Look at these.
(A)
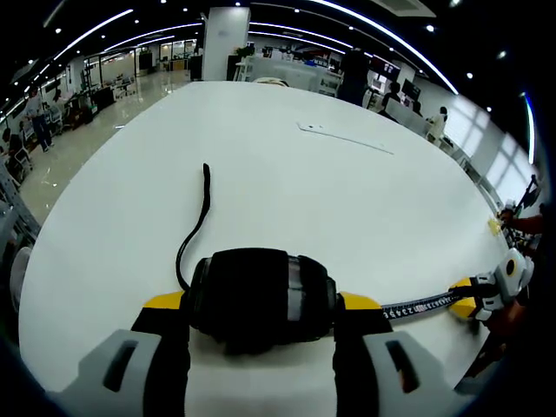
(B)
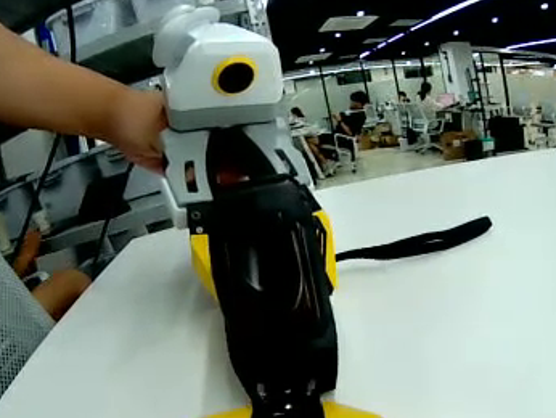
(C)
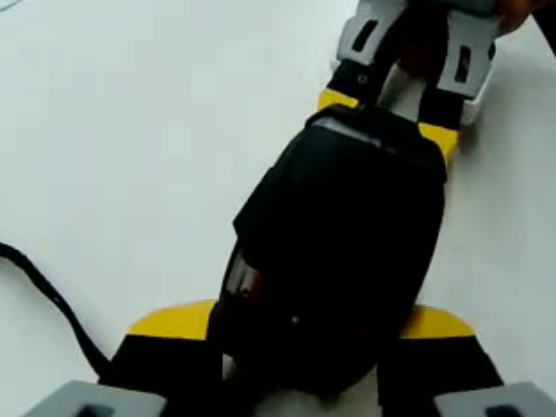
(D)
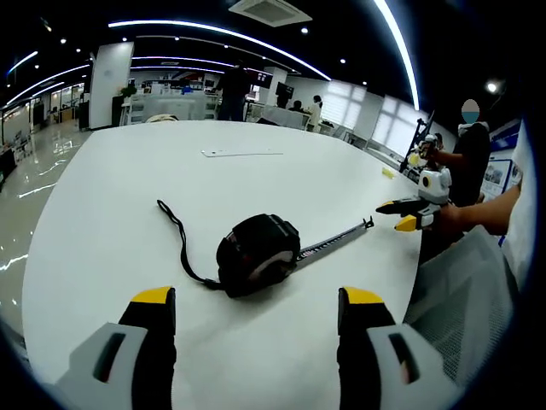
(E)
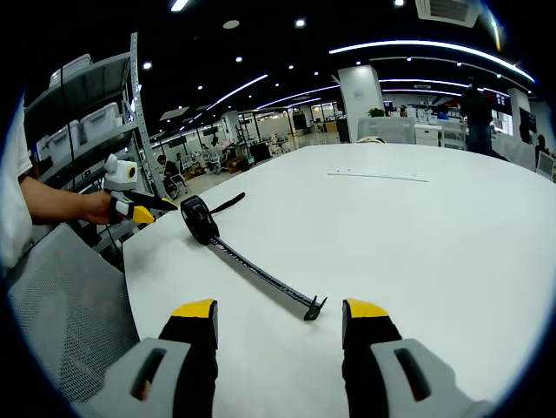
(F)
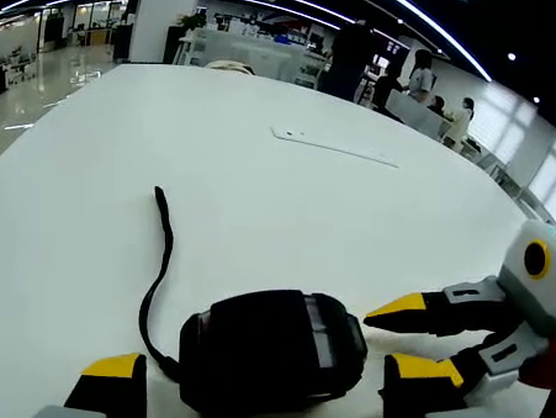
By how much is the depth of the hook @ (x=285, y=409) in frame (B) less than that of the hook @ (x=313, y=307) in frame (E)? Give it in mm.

41 mm

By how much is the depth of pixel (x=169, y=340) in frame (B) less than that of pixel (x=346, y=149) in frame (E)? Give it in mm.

639 mm

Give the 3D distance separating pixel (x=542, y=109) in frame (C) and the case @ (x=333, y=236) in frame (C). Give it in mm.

305 mm

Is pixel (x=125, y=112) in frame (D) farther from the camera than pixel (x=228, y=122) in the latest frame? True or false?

true

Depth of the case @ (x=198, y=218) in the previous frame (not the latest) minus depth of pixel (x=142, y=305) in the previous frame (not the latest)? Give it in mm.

109 mm

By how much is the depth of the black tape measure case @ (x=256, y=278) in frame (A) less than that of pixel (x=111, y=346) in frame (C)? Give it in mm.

53 mm

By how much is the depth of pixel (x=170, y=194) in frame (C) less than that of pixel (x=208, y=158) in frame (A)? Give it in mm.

85 mm

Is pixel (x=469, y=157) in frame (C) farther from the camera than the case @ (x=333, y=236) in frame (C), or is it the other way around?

pixel (x=469, y=157) in frame (C)

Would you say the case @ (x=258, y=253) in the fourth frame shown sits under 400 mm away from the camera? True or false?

true

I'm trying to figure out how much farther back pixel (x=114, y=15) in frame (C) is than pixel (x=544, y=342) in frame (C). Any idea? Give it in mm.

127 mm

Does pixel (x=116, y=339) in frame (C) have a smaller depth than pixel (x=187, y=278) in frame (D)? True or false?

true

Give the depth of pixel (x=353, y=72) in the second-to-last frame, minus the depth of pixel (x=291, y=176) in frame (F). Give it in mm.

3432 mm

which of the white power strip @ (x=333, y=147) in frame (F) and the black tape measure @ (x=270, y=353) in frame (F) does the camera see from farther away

the white power strip

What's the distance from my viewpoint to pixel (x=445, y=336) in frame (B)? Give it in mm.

141 mm

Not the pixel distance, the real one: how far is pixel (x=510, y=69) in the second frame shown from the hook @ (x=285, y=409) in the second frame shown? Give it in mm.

6400 mm

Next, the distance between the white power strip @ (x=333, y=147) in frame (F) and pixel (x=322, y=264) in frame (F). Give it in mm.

313 mm

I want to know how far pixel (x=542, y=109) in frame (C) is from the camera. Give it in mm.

266 mm

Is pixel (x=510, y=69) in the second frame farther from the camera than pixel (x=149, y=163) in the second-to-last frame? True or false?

true

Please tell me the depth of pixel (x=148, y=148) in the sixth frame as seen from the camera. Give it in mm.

303 mm

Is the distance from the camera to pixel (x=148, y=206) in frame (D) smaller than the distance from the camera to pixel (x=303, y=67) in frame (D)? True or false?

true

